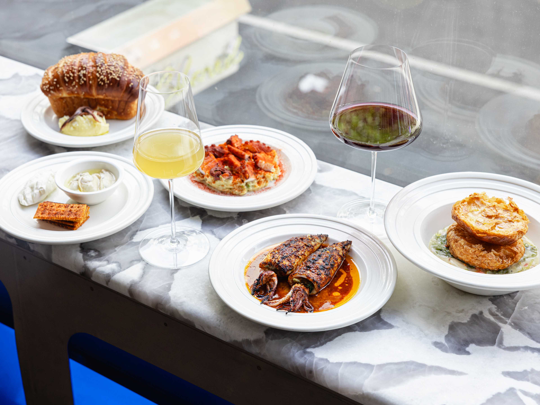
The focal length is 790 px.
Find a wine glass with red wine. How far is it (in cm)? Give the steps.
Location: (374, 118)
Edges: (365, 228), (381, 45)
Span in the image = sqrt((381 - 365)**2 + (228 - 45)**2) = 184 px
Real span ~ 21.0 cm
Depth = focal length * real span / span in the image = 790 * 21.0 / 184 = 90.2 cm
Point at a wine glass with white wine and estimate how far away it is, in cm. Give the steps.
Location: (170, 165)
Edges: (167, 70), (175, 266)
Span in the image = sqrt((175 - 167)**2 + (266 - 70)**2) = 196 px
Real span ~ 21.5 cm
Depth = focal length * real span / span in the image = 790 * 21.5 / 196 = 86.7 cm
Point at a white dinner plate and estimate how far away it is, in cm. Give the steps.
Location: (281, 231)
Edges: (210, 264), (396, 275)
Span in the image = sqrt((396 - 210)**2 + (275 - 264)**2) = 186 px
Real span ~ 20.9 cm
Depth = focal length * real span / span in the image = 790 * 20.9 / 186 = 88.8 cm
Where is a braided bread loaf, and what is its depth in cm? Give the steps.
Location: (93, 85)
Edges: (41, 82), (138, 87)
Span in the image = sqrt((138 - 41)**2 + (87 - 82)**2) = 97 px
Real span ~ 14.5 cm
Depth = focal length * real span / span in the image = 790 * 14.5 / 97 = 118.1 cm
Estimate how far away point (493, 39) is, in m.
1.013
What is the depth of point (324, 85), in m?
1.245
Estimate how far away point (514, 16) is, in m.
0.985
